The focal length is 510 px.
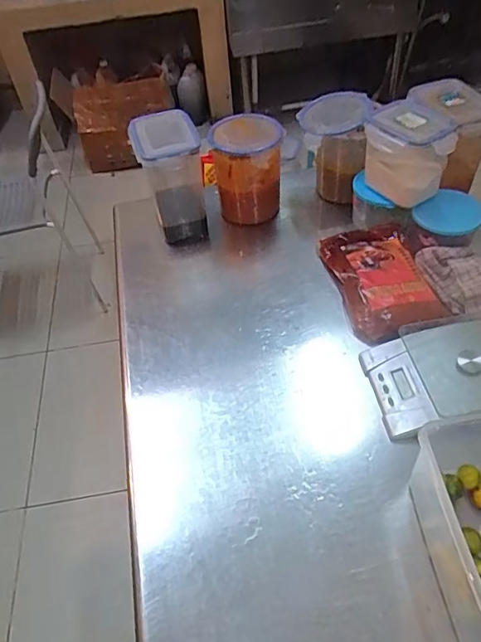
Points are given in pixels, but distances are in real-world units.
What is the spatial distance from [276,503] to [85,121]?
7.248 feet

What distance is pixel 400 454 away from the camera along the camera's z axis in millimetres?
644

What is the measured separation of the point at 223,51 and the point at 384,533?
2.561 metres

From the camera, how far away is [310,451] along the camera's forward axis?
2.134 ft

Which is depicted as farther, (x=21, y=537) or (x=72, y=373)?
(x=72, y=373)

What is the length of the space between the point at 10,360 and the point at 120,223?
113.7 centimetres

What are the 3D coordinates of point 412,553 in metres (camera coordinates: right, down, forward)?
(0.193, 0.260, 0.567)

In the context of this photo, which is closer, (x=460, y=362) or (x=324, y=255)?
(x=460, y=362)

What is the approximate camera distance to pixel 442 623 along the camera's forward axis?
1.708 feet

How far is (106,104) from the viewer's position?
2.300 m

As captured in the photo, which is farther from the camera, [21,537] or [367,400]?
[21,537]

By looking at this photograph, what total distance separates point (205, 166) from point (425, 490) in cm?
87.0

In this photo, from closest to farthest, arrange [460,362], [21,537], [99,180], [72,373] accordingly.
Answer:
[460,362], [21,537], [72,373], [99,180]

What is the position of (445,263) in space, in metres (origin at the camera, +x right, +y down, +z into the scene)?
(0.329, -0.092, 0.813)

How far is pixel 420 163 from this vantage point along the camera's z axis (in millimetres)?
798

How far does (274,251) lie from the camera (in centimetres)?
92.4

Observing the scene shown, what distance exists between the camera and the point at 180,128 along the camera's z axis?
89.7cm

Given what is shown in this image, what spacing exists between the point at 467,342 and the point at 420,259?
0.181 metres

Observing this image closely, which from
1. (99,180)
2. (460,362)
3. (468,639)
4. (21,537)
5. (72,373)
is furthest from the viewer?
(99,180)

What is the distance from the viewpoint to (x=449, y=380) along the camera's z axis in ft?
2.175

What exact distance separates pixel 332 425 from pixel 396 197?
42.3 centimetres

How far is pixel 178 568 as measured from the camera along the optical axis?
570mm

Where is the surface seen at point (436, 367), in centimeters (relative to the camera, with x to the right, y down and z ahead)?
(26.2, 6.2, 67.7)
